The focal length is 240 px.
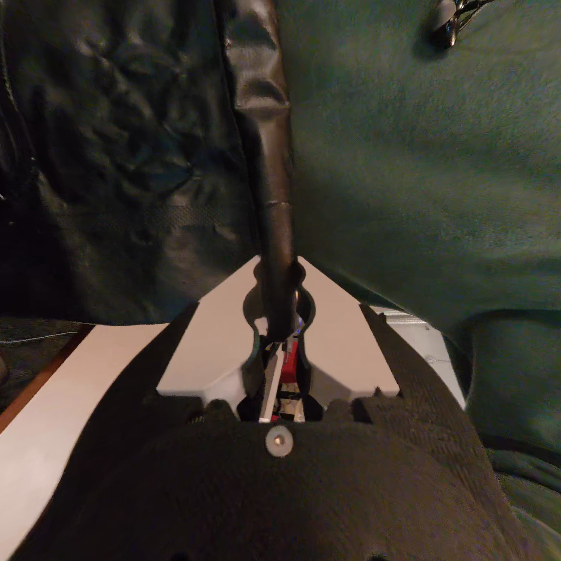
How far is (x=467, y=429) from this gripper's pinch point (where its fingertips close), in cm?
11.7

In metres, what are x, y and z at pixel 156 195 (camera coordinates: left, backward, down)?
(0.076, -0.144, -0.052)

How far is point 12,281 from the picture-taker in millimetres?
144

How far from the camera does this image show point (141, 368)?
0.228ft

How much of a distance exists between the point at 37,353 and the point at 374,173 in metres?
0.511

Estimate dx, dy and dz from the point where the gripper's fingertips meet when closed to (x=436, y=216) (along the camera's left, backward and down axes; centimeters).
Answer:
(-11.2, -1.7, -3.1)

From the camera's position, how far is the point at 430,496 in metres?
0.043

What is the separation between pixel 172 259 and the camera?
0.155 metres

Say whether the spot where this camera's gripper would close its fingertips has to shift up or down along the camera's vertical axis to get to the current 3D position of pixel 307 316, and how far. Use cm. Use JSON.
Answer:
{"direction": "down", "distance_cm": 3.0}

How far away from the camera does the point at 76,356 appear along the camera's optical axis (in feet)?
1.111

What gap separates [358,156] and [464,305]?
0.535 feet

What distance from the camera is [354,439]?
0.166 ft

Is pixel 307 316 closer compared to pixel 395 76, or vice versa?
pixel 307 316

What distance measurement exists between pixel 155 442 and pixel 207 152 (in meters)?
0.142

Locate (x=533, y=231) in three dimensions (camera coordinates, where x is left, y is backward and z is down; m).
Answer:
(-0.169, -0.157, -0.033)

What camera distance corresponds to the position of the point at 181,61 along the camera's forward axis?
129 mm

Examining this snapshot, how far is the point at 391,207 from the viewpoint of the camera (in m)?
0.166

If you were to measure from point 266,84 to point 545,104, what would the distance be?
15.3 cm

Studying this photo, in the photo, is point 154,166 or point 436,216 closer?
point 154,166

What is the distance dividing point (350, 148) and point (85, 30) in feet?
0.545

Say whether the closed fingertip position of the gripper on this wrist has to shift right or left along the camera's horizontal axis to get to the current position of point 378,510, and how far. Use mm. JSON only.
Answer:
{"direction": "right", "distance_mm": 17}

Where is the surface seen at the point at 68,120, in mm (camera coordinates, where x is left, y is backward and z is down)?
(121, -135, -92)

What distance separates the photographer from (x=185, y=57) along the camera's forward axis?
0.128 meters

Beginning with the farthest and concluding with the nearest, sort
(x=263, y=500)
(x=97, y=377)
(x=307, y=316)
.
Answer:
(x=97, y=377) → (x=307, y=316) → (x=263, y=500)

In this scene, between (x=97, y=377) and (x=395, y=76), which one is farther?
(x=97, y=377)

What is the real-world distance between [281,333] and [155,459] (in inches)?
3.88

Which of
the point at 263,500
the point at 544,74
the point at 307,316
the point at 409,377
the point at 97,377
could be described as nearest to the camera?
the point at 263,500
